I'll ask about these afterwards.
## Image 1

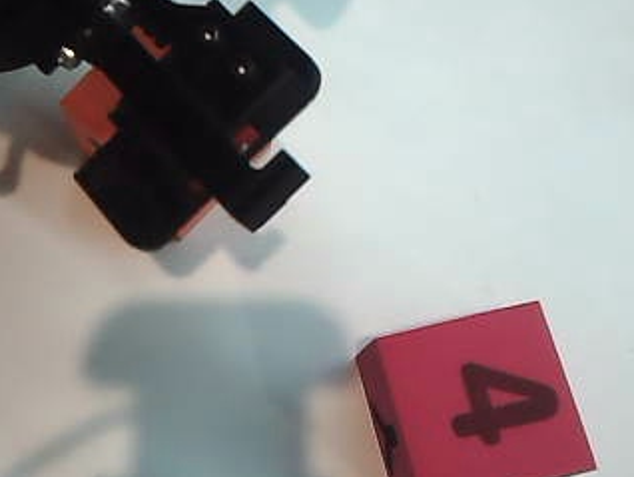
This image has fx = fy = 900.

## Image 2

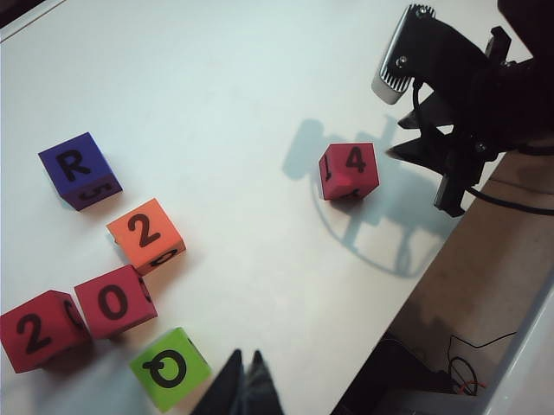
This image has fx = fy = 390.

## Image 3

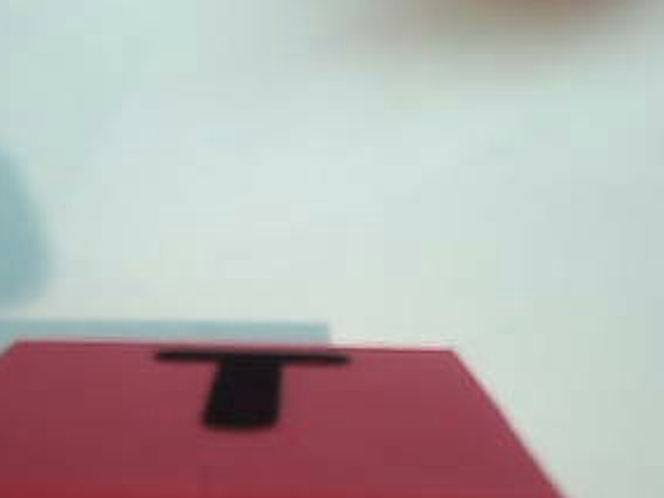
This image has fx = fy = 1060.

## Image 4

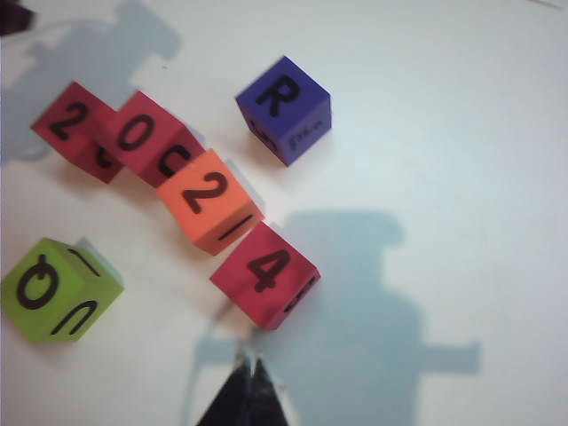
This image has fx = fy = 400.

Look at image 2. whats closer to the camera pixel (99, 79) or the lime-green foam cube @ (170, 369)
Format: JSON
{"estimate": "lime-green foam cube @ (170, 369)"}

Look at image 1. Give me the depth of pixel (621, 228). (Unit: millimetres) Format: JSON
{"estimate_mm": 343}

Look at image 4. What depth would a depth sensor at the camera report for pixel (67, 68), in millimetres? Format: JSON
{"estimate_mm": 387}

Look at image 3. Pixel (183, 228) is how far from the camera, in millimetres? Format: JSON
{"estimate_mm": 156}

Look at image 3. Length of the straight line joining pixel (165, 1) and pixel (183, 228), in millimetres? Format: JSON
{"estimate_mm": 35}

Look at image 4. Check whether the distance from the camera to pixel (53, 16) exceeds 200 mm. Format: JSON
{"estimate": true}

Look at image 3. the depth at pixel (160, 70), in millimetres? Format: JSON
{"estimate_mm": 159}

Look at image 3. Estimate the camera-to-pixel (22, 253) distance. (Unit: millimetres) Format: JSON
{"estimate_mm": 151}

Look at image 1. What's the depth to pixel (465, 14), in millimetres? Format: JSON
{"estimate_mm": 360}

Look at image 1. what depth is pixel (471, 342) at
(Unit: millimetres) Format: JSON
{"estimate_mm": 277}

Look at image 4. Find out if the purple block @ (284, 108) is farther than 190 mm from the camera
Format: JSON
{"estimate": true}

